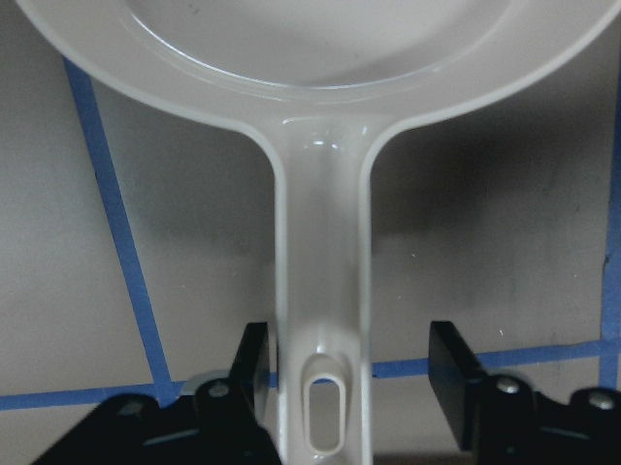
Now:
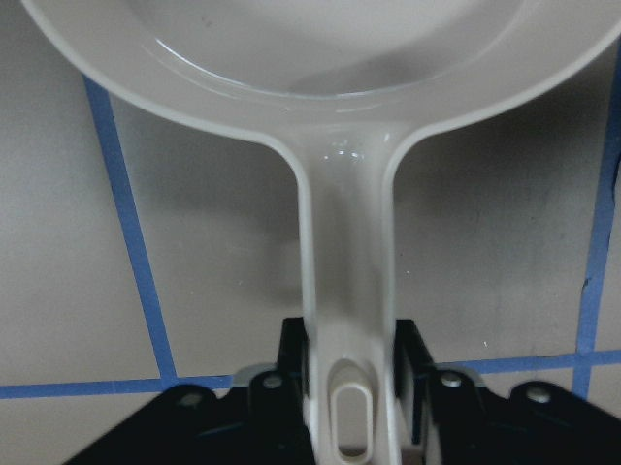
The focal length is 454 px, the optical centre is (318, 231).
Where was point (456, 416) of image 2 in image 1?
on the gripper
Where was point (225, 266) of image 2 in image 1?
[217, 257]
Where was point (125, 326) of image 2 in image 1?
[114, 328]
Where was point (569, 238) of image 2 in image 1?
[585, 211]
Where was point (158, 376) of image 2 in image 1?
[151, 381]
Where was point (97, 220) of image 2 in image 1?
[81, 212]
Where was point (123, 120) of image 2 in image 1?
[104, 103]
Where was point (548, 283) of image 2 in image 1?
[566, 262]
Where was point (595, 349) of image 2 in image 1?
[619, 334]
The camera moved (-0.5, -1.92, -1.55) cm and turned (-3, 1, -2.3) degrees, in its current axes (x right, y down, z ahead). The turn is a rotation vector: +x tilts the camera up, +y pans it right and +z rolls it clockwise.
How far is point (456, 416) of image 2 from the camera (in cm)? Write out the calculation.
Same point in image 1: it moves with the camera, so can't triangulate
Depth by eye: about 9.0 cm
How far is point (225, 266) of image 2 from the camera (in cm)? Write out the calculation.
Same point in image 1: (217, 257)
Lens distortion: small
Without the rotation = (217, 257) rotated by (3, -1, 2.3) degrees = (208, 229)
Disparity in y = 229 - 266 = -37 px
Pixels from centre = 229 - 231 = -2 px
Depth = (focal length * move down - pixels from centre * move ahead) / disparity = (454 * (-1.92) - (-2) * (-1.55)) / (-37) = (-871.68 - 3.1) / (-37) = -874.78 / (-37) = 23.6 cm
